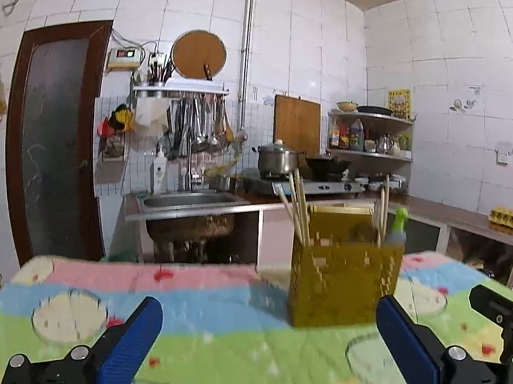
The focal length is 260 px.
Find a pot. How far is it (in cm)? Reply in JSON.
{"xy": [277, 158], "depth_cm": 143.7}
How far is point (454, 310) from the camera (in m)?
0.356
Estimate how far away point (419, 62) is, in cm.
165.3
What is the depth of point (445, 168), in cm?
168.0
